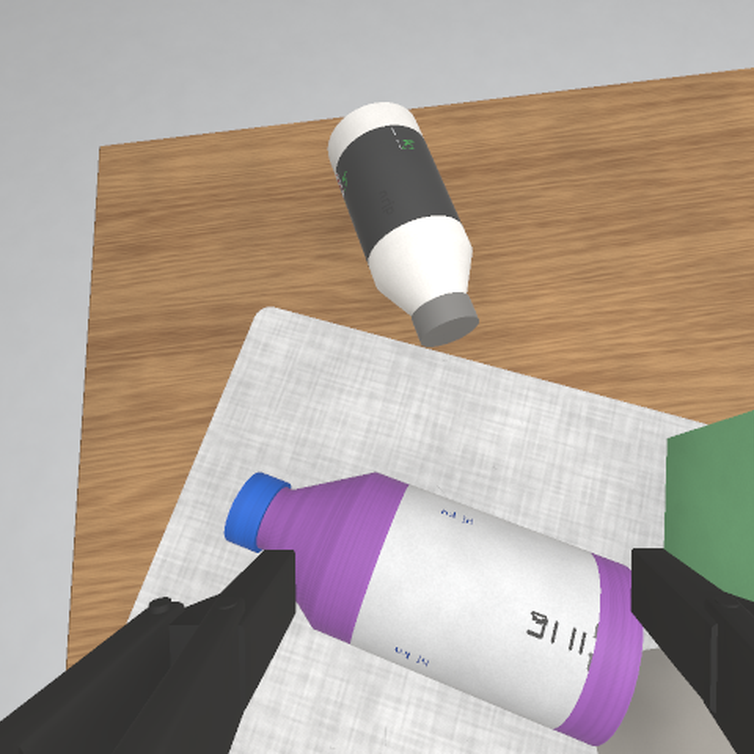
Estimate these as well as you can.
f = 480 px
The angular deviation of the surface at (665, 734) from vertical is 0°.
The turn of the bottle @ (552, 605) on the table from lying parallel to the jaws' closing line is 20°.
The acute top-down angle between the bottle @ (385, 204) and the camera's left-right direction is 72°.
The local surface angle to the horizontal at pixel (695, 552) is 90°.
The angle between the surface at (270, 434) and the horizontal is 0°.
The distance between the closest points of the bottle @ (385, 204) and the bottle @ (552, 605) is 0.064 m.
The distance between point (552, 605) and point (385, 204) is 0.179 m.
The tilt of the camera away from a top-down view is 17°.
